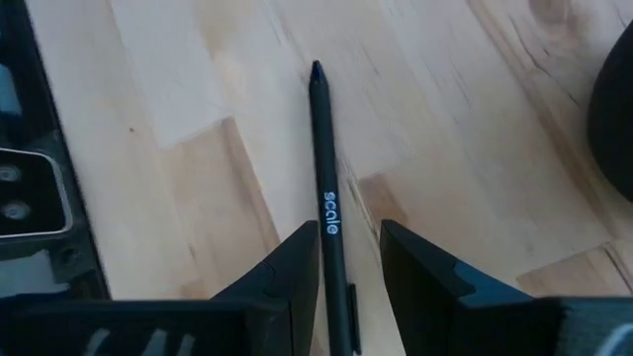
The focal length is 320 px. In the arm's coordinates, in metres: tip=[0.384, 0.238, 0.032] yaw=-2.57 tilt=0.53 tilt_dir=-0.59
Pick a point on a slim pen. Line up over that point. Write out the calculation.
Slim pen: at (328, 198)
Where the gripper would land: (363, 230)
Error right in the image ≈ -0.015 m
Error up in the image ≈ 0.014 m
Image right, in the arm's axes = (cos(yaw), sin(yaw)) = (cos(-2.57), sin(-2.57)) = (-0.841, -0.541)
Image up, in the arm's axes = (-sin(yaw), cos(yaw)) = (0.541, -0.841)
Move = error right × image right + error up × image up = -0.015 × (-0.841, -0.541) + 0.014 × (0.541, -0.841) = (0.020, -0.004) m
Goal = tip + move = (0.384, 0.238) + (0.020, -0.004) = (0.404, 0.234) m
Distance to move = √(0.020² + (-0.004)²) = 0.02040 m
Lined up before the move (within 0.02 m)? 0.02040 ≥ 0.02, so no
